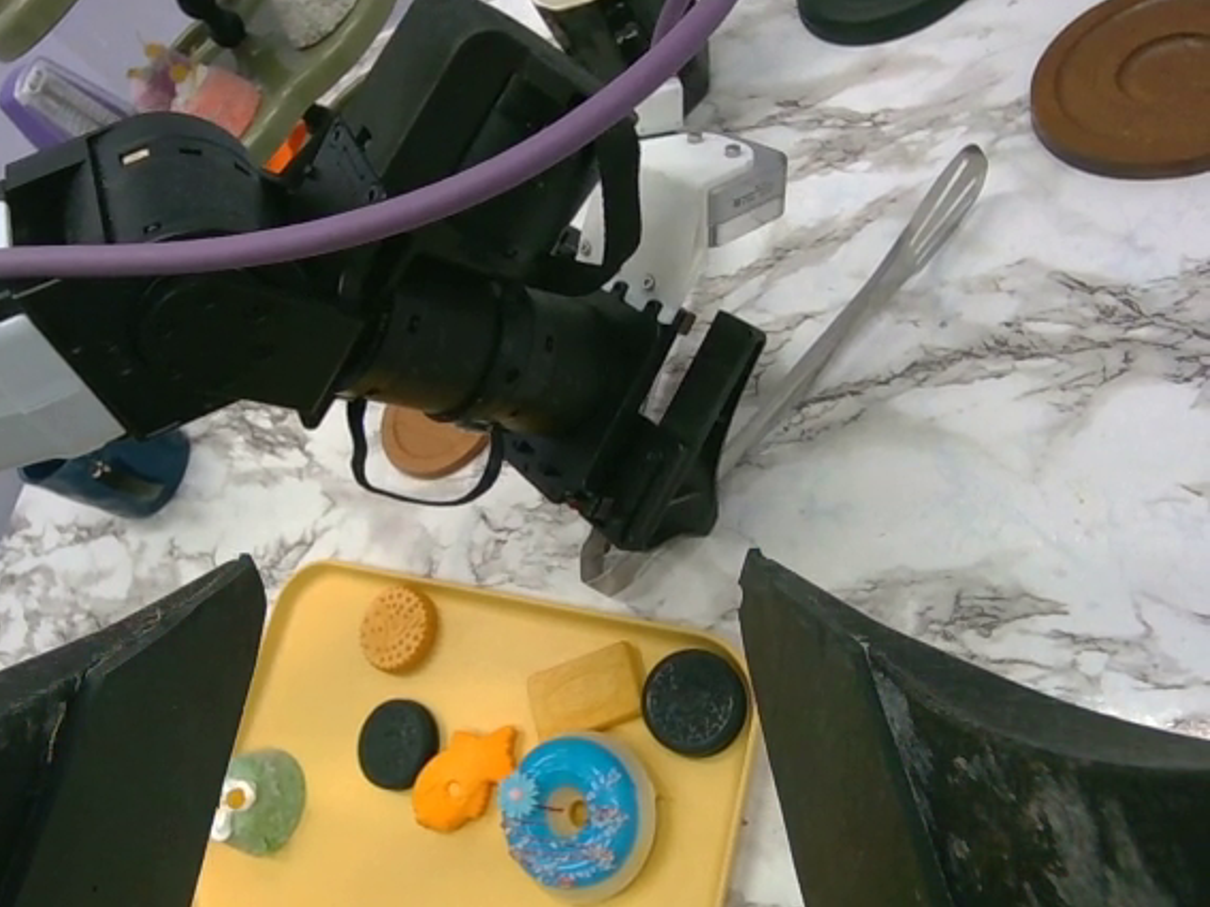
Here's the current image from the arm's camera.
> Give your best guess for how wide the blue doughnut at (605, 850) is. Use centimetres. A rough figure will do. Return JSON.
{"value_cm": 6}
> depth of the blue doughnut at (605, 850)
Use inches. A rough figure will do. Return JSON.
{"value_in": 13}
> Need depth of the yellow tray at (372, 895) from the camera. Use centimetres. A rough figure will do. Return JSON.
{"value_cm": 42}
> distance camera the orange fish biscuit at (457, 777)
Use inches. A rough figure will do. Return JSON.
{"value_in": 16}
